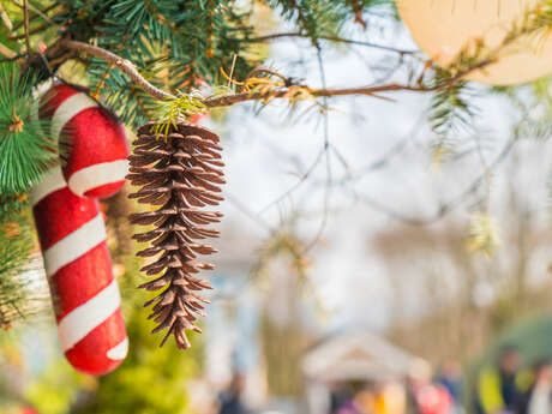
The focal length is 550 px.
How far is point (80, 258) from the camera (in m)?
0.586
